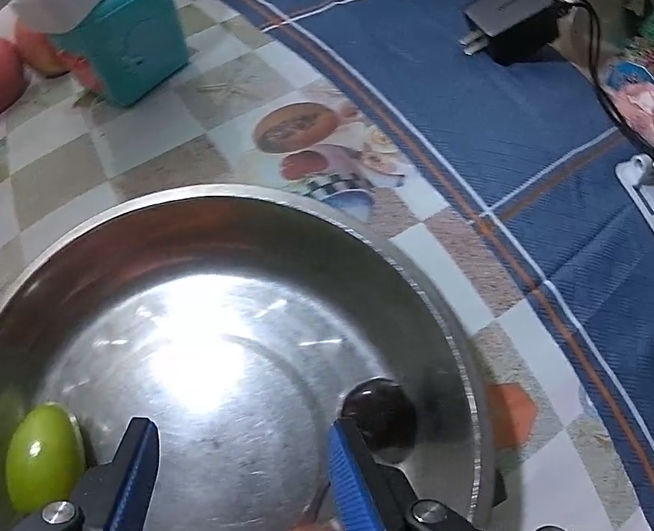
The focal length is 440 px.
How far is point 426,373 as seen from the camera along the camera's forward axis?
0.566ft

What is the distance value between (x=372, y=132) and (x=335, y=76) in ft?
0.20

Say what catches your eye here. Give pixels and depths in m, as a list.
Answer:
- green fruit (45,468): 0.138 m
- dark fruit (382,416): 0.163 m
- steel bowl (69,283): 0.190 m

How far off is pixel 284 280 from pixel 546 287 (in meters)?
0.14

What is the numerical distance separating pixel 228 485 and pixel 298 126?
202 mm

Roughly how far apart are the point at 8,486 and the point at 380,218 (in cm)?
22.1

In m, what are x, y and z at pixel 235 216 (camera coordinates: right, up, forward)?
(-0.041, 0.023, 0.199)

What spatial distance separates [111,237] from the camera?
0.20m

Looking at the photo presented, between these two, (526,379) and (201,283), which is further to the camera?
(201,283)

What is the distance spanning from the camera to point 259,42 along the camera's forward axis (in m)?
0.31

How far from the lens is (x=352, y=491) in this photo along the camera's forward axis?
8.7 centimetres

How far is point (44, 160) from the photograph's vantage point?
0.26m

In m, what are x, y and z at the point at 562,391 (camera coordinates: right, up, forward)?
(0.115, -0.054, 0.183)

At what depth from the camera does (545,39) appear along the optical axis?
11.05 inches

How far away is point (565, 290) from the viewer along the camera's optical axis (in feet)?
0.68

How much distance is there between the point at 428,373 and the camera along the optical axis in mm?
172

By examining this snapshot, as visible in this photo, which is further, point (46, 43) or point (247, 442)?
point (46, 43)

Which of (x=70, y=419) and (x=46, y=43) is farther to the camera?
(x=46, y=43)
